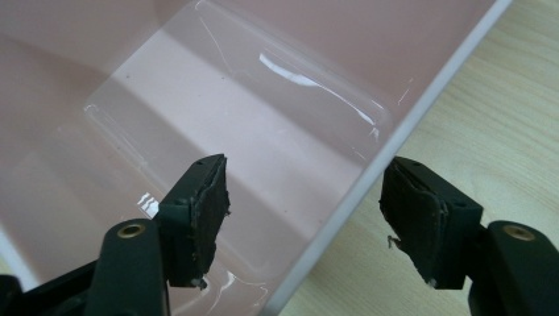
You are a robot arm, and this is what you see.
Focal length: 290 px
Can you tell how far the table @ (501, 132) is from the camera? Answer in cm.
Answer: Roughly 18.2 centimeters.
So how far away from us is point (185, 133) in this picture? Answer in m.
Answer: 0.209 meters from the camera.
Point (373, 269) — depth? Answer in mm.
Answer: It's about 166 millimeters away.
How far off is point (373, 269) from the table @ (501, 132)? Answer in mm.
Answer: Around 121 millimeters, point to point.
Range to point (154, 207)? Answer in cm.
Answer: I'd estimate 19.5 centimeters.
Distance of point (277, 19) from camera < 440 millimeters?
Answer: Yes.
